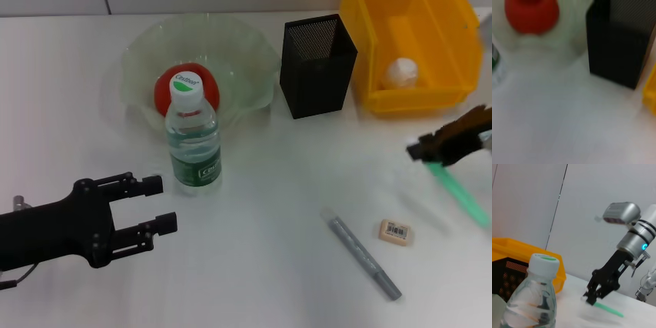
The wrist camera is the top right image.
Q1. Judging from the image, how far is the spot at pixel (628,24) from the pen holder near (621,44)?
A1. 73 mm

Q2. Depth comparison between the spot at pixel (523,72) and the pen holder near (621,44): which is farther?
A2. the spot at pixel (523,72)

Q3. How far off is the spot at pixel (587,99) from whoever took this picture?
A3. 292 mm

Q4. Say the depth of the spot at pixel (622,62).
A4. 257 mm

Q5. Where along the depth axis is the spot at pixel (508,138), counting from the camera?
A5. 278 mm

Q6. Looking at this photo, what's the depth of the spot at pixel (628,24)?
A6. 289 mm

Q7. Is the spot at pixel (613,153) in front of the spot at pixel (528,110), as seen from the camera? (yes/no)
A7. yes

